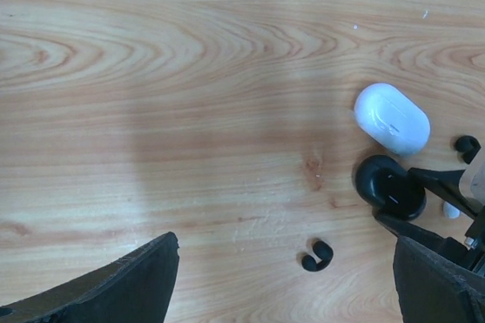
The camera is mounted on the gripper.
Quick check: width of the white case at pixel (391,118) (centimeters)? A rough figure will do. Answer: It's about 4 cm across.
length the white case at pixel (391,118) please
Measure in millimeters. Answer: Roughly 68 mm.
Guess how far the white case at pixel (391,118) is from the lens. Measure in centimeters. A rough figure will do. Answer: Roughly 29 cm from the viewpoint.
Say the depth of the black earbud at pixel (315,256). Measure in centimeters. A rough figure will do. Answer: Around 31 cm.
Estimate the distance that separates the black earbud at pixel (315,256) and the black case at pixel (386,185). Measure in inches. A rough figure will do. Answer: Straight line: 3 in.
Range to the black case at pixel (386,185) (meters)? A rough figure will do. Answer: Maybe 0.30 m.
